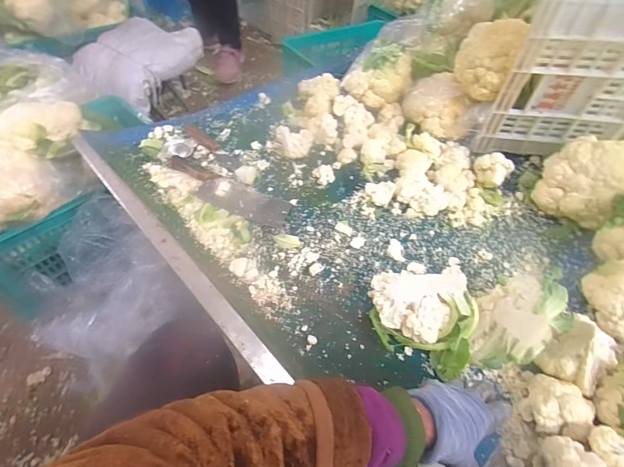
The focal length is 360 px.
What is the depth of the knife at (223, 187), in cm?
68.5
